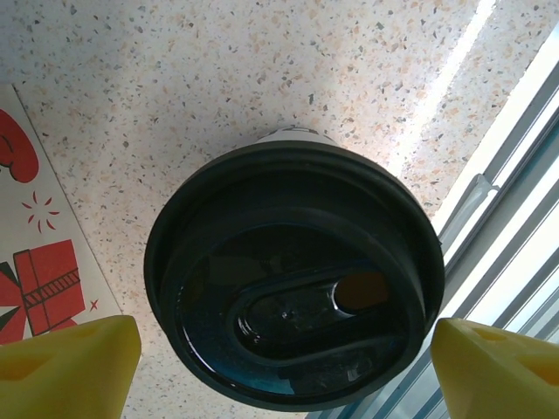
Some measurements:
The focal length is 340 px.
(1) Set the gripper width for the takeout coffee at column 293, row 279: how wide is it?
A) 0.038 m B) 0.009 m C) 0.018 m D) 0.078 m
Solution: D
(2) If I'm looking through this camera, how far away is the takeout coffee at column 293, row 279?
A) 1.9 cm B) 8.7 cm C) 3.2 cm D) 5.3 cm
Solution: B
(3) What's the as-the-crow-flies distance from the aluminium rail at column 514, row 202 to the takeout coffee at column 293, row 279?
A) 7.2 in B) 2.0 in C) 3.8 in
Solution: A
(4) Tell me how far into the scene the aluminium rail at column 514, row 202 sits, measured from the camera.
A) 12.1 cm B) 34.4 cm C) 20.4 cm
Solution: C
